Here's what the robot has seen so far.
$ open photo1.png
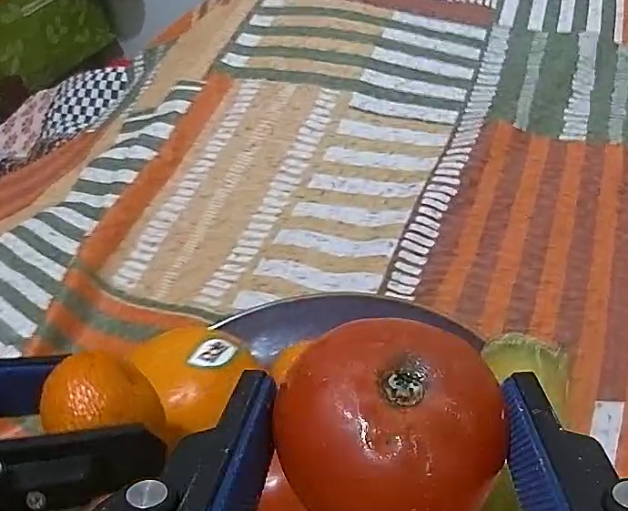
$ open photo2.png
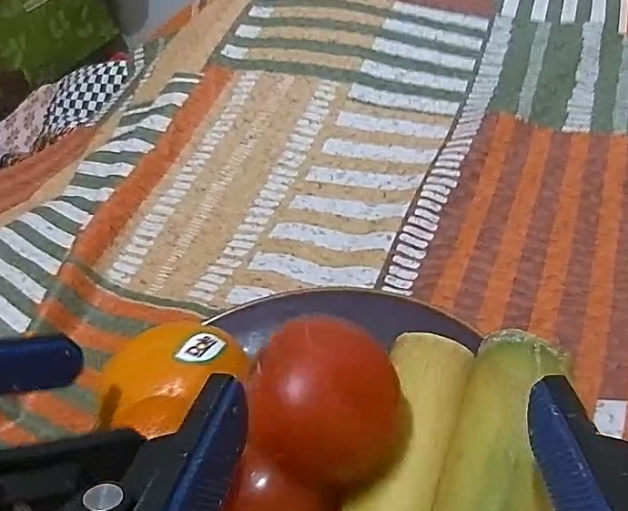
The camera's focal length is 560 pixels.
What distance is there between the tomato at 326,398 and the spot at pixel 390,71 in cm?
28.7 centimetres
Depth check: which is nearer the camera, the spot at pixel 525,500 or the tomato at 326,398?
the spot at pixel 525,500
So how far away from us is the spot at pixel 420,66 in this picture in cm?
38.0 centimetres
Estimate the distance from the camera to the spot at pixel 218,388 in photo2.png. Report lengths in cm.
11.0 centimetres
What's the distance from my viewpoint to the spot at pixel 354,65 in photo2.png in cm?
38.8 centimetres
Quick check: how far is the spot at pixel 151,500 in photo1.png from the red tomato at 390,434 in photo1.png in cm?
4.2 centimetres
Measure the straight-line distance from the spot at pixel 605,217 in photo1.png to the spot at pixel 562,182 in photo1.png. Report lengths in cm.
3.5 centimetres
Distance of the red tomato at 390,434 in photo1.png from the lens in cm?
9.4 centimetres
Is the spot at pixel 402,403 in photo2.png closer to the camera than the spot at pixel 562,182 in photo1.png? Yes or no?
yes
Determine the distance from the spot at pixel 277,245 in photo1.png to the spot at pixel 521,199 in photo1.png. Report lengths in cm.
14.2 centimetres
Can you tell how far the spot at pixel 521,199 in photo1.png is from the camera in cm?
30.0 centimetres
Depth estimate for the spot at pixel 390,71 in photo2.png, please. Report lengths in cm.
38.2 centimetres
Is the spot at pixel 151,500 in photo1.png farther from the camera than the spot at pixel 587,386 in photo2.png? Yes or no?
no
